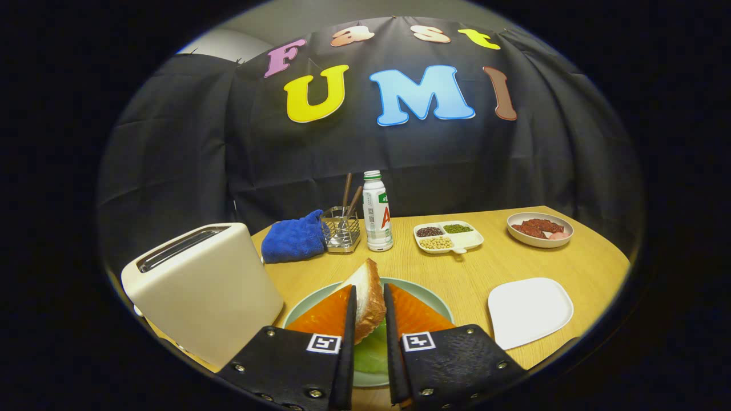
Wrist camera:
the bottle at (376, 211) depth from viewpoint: 40.6 centimeters
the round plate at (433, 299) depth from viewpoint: 22.1 centimeters
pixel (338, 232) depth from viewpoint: 44.4 centimeters
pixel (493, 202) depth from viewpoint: 61.3 centimeters
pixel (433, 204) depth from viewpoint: 65.6 centimeters
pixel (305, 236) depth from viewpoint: 43.1 centimeters
